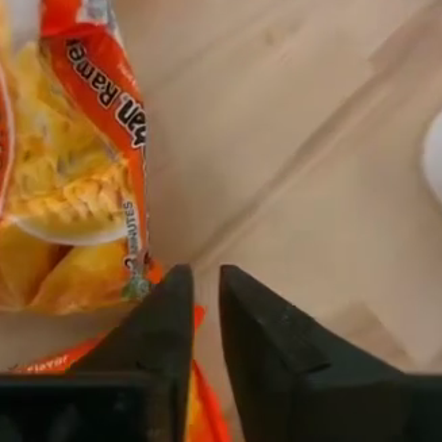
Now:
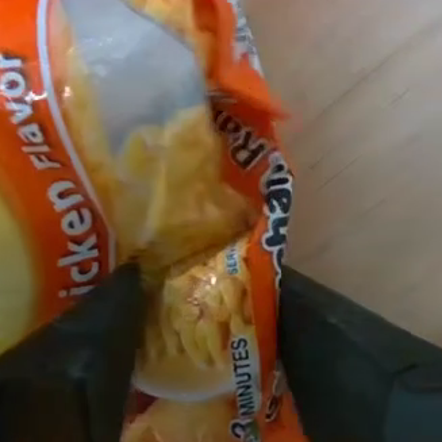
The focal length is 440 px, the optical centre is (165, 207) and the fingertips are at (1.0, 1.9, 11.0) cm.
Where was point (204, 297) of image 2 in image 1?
[101, 176]
